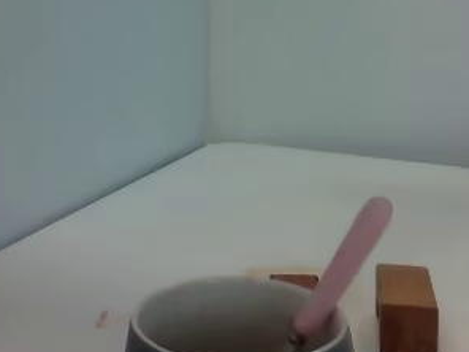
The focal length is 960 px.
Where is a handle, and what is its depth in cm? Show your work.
Location: (344, 268)
Endpoints: (295, 347), (384, 199)
Size in the image = sqrt((384 - 295)^2 + (347 - 199)^2) = 173 px
Actual size ≈ 6.7 cm
Distance = focal length * actual size / size in the image = 960 * 6.7 / 173 = 37.2 cm
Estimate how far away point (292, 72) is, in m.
1.043
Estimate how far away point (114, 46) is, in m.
0.883
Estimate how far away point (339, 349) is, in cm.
34.2
